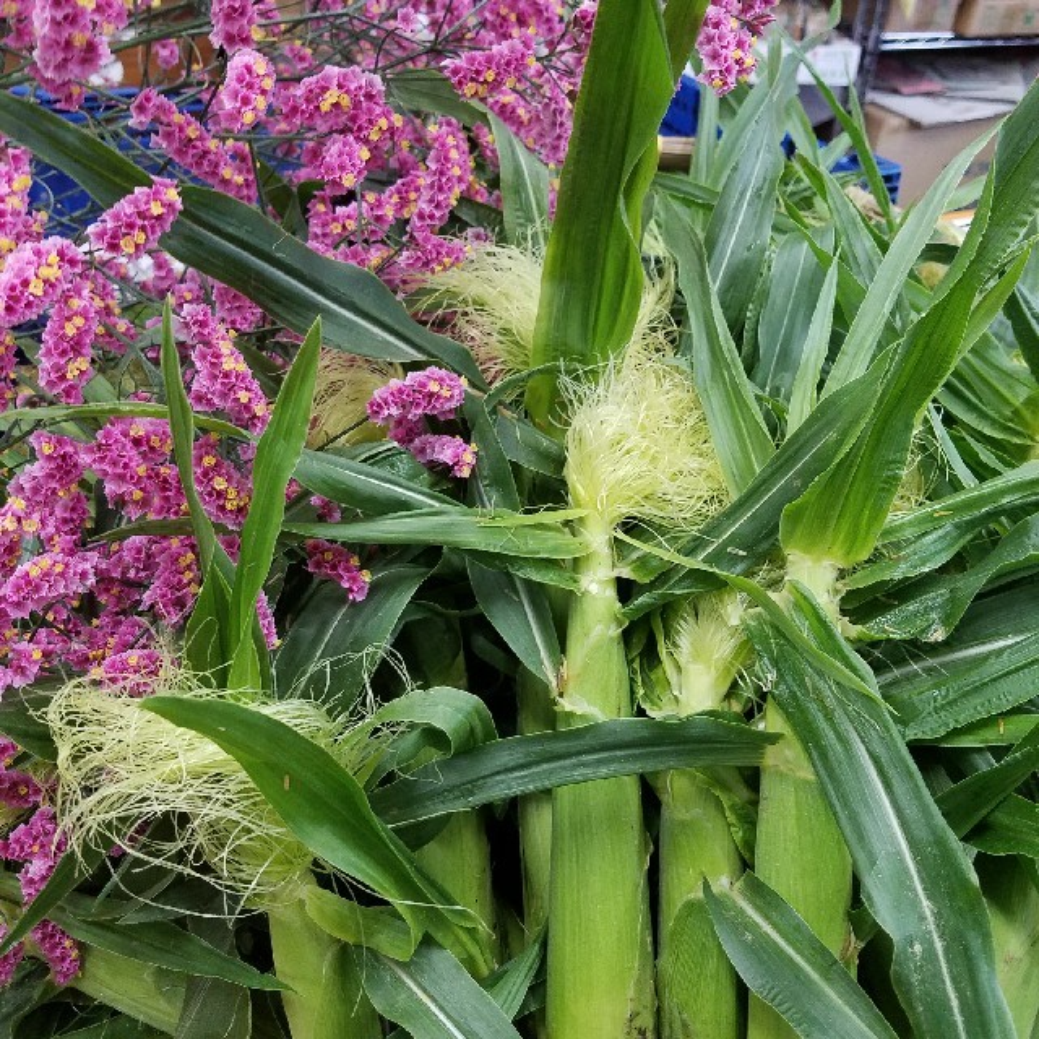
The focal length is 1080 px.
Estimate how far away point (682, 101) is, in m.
2.168
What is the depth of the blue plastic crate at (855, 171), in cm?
182.5
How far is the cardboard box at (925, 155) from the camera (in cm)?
276.8
